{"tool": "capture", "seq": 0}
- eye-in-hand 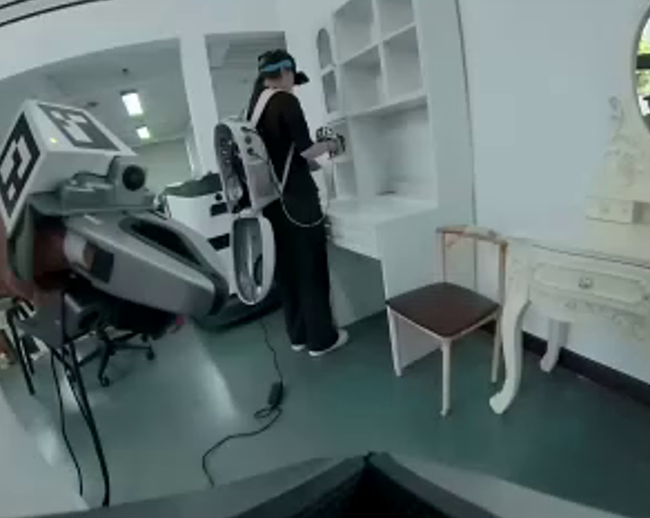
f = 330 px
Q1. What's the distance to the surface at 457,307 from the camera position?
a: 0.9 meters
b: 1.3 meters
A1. b

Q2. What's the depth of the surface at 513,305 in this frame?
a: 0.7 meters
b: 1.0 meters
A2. b

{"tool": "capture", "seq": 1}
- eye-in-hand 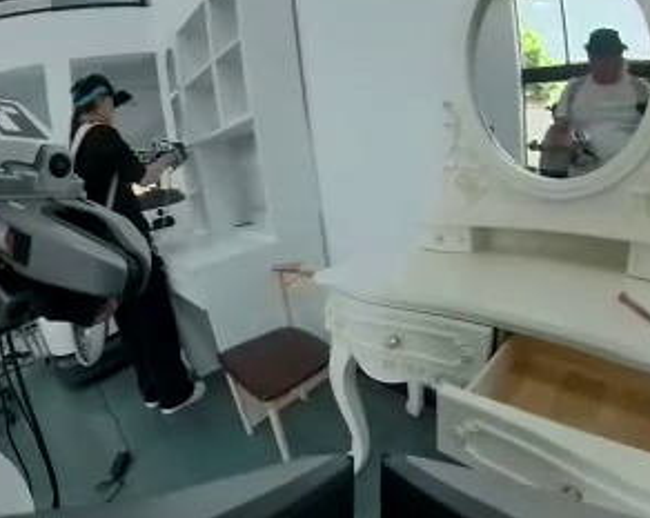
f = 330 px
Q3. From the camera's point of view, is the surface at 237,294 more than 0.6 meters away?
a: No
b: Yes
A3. b

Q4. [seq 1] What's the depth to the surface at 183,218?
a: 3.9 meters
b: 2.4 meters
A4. b

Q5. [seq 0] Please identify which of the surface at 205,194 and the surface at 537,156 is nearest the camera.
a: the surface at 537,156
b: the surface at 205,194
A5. a

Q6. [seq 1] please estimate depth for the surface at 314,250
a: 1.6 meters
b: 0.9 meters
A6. a

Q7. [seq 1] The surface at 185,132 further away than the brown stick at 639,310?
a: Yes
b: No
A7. a

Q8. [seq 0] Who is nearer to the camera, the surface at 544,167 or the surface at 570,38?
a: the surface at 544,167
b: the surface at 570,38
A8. b

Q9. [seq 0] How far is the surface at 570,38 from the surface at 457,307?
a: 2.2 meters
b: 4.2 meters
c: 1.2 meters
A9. c

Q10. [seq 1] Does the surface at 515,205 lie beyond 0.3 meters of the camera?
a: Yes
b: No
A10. a

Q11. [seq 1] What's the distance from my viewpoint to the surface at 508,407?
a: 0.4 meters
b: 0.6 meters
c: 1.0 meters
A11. a

